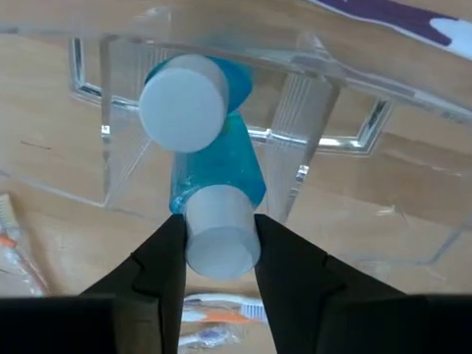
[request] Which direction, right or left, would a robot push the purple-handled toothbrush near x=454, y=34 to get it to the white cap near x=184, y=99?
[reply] Left
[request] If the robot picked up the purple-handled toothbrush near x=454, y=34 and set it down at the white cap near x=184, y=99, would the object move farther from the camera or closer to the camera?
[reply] Closer
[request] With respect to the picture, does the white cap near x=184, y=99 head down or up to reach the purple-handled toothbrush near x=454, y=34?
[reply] Up
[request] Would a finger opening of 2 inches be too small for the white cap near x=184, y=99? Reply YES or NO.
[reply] NO
